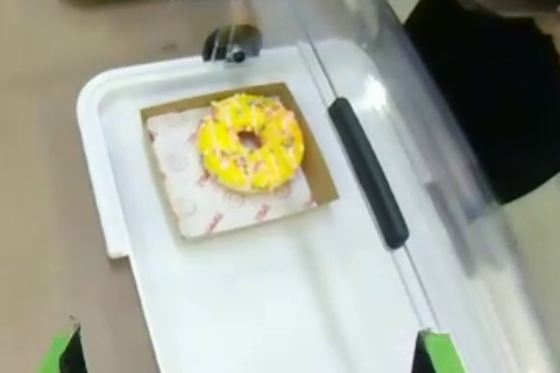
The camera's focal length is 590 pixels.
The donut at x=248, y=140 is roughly 9.4cm across.
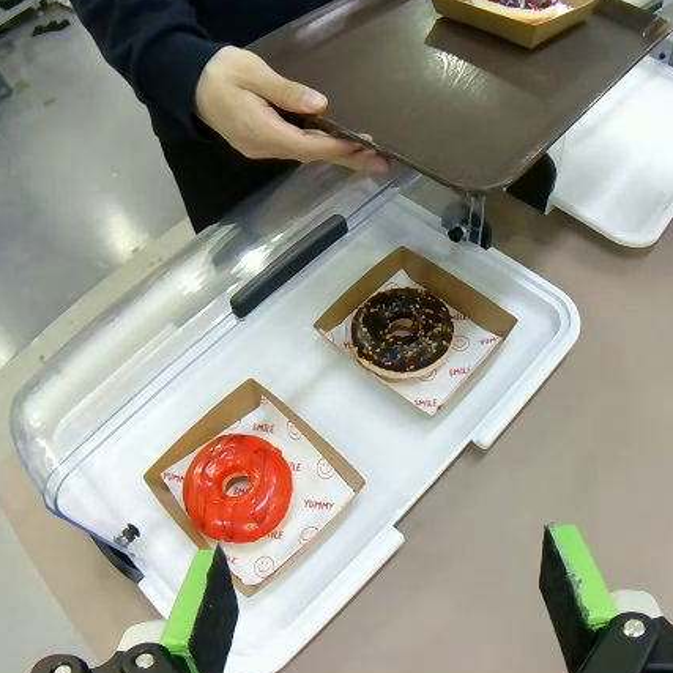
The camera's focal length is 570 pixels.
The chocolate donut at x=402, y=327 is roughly 9.0cm across.
